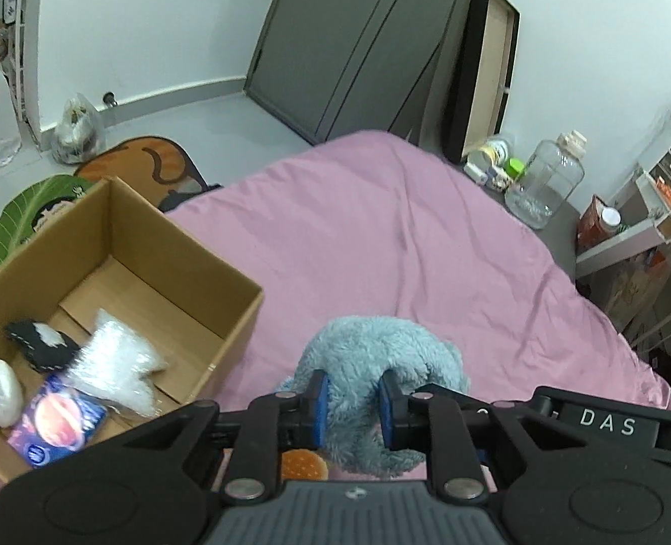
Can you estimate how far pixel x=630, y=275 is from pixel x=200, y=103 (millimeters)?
Around 1576 millimeters, point to point.
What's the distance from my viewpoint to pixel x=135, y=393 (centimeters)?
Its depth is about 21.4 centimeters.
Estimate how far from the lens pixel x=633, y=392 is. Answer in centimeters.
That's 44.0 centimeters.
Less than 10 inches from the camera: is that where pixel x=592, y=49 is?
no
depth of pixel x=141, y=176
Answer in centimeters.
Looks like 97.8 centimeters.
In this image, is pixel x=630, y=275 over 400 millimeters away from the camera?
yes
